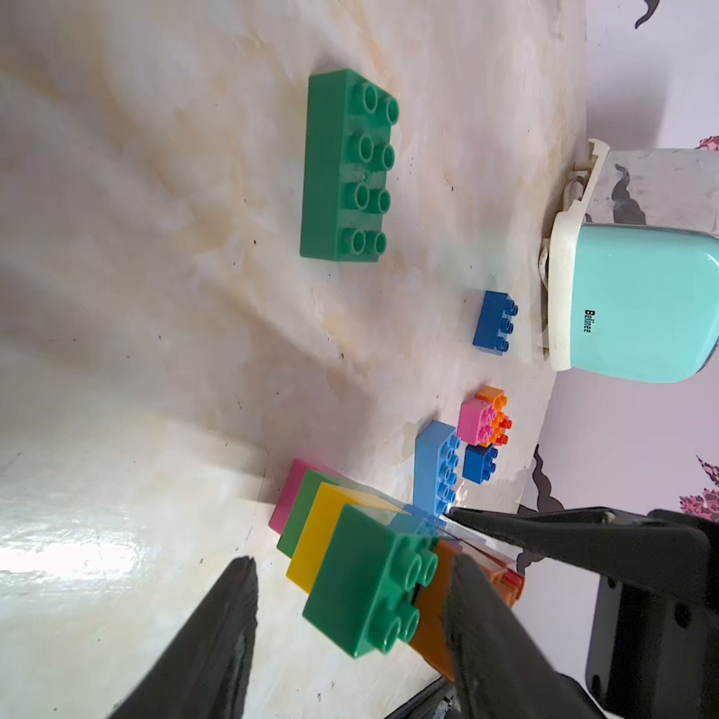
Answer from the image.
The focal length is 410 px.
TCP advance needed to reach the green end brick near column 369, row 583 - 0.01 m
